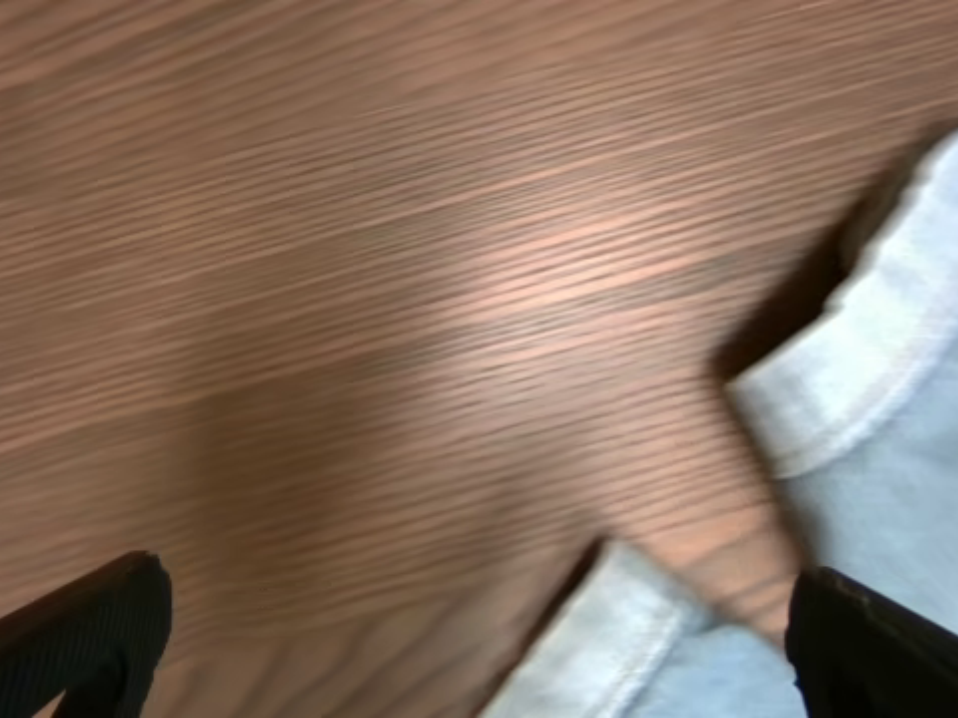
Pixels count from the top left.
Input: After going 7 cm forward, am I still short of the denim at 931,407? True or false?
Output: true
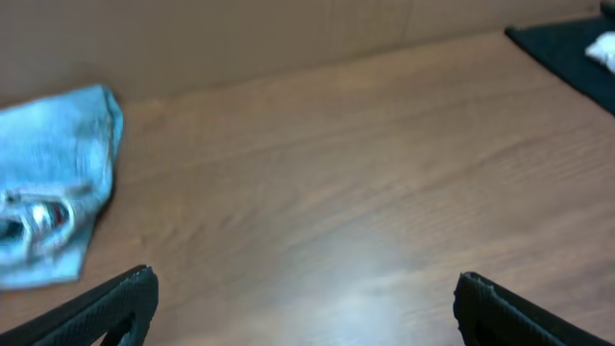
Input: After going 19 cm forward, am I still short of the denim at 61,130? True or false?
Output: true
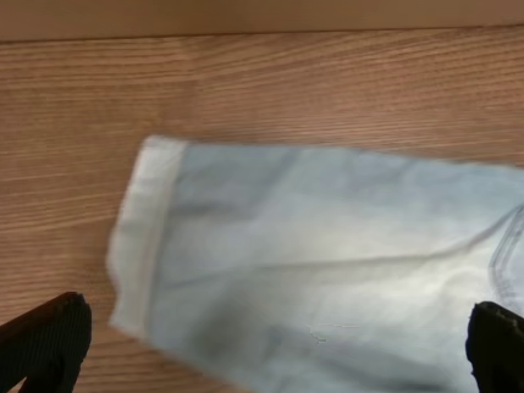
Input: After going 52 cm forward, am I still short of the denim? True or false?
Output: false
